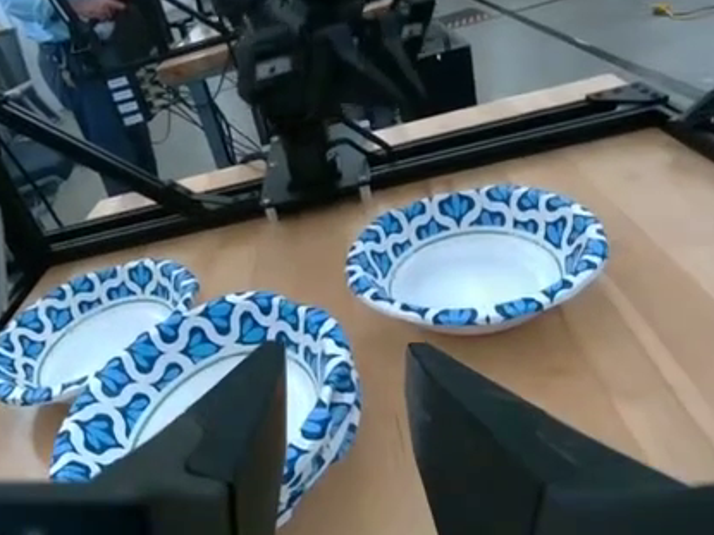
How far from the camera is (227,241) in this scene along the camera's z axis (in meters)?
0.615

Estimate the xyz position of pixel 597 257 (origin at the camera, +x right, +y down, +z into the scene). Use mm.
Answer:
(158, -7, 383)

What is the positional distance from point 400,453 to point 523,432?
272 millimetres

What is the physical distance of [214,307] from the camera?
382mm

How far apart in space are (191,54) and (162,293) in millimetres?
1572

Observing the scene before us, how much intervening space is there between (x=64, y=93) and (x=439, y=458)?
2.028 meters

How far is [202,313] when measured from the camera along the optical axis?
1.253ft

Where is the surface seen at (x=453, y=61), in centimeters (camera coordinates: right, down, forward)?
(37.9, -82.9, 227.5)

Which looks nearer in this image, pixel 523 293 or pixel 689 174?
pixel 523 293

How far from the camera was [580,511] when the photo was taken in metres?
0.056

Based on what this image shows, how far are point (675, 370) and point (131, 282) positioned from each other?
1.478 feet

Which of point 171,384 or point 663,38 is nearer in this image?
point 171,384

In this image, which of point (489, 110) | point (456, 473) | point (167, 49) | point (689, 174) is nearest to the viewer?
point (456, 473)

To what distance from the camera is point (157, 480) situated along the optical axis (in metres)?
0.055

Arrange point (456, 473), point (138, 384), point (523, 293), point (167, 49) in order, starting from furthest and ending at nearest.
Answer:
point (167, 49) → point (523, 293) → point (138, 384) → point (456, 473)

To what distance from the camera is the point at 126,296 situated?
526 mm

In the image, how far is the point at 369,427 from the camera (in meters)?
0.351

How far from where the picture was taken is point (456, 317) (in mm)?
360

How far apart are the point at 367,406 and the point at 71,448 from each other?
185 mm

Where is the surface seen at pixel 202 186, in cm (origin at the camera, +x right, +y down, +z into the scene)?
(-21.8, -11.3, 75.5)

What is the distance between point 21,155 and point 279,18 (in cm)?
40.2

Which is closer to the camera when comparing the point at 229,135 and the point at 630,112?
the point at 630,112

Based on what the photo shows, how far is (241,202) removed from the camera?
638 millimetres
